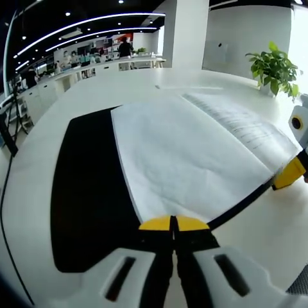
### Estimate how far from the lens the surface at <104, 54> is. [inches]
141.2 inches

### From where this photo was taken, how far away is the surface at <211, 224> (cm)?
11.2 centimetres

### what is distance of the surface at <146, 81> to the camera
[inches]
20.8 inches

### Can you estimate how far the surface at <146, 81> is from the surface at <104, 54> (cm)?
476.3 centimetres

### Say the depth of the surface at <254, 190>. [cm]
13.3 centimetres

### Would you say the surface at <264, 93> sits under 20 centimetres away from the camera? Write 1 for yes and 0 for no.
0

